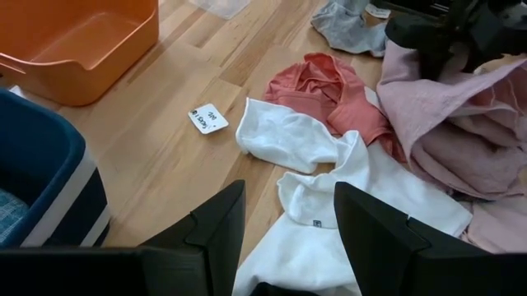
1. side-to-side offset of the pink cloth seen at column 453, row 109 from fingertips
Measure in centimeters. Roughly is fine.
That's 19 cm to the right.
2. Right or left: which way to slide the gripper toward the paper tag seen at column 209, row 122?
I'd say left.
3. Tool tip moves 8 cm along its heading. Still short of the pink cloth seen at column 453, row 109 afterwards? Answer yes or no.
Yes
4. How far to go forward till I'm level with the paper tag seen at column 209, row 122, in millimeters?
237 mm more.
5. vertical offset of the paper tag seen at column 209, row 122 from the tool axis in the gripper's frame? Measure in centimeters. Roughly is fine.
Move the gripper 3 cm down.
